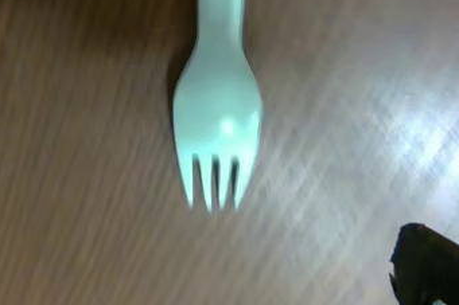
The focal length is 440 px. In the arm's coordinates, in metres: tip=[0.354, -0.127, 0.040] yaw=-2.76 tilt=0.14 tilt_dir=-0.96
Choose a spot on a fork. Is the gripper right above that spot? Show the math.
Fork: at (218, 97)
Spot straight below the gripper: (191, 163)
Offset right in the image ≈ 0.007 m
Offset up in the image ≈ 0.023 m
Image right, in the arm's axes = (cos(yaw), sin(yaw)) = (cos(-2.76), sin(-2.76)) = (-0.928, -0.372)
Image up, in the arm's axes = (-sin(yaw), cos(yaw)) = (0.372, -0.928)
Move = offset right * image right + offset up * image up = 0.007 * (-0.928, -0.372) + 0.023 * (0.372, -0.928) = (0.002, -0.024) m
New position = tip + move = (0.354, -0.127) + (0.002, -0.024) = (0.356, -0.151) m
Length of the move = sqrt(0.002^2 + (-0.024)^2) = 0.024 m
Lined up (within 0.02 m)? 0.024 >= 0.02, so no
